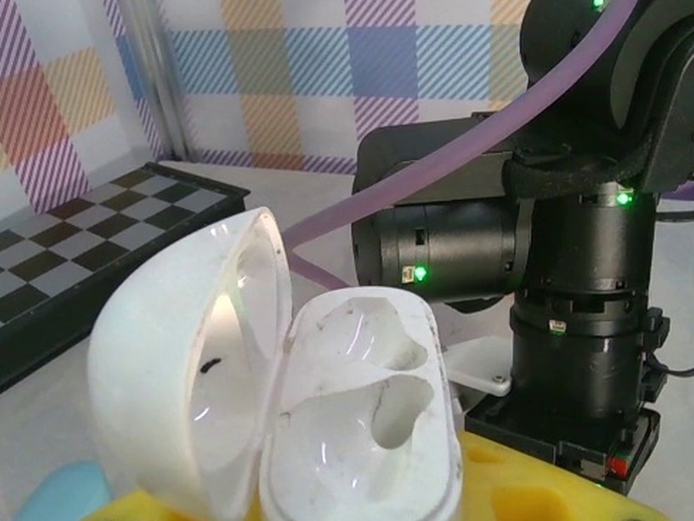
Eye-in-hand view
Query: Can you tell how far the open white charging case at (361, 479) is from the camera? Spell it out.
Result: five centimetres
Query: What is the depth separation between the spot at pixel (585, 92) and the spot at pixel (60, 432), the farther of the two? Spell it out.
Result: twenty-two centimetres
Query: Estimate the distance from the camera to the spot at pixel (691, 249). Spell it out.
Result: fifty centimetres
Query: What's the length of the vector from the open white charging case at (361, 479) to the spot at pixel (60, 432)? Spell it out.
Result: forty-one centimetres
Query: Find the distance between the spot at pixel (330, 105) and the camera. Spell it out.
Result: seventy-five centimetres
